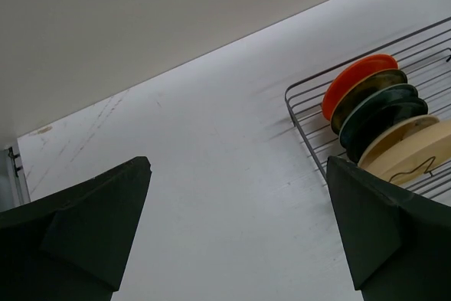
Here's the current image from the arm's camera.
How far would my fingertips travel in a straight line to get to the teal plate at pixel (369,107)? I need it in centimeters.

Approx. 37.0 centimetres

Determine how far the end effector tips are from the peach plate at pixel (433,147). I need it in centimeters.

Approx. 34.0 centimetres

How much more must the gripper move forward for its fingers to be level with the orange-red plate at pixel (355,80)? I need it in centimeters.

Approx. 28.5 centimetres

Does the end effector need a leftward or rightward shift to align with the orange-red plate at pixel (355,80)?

Right

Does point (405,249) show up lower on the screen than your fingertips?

Yes

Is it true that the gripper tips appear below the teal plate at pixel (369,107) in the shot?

Yes

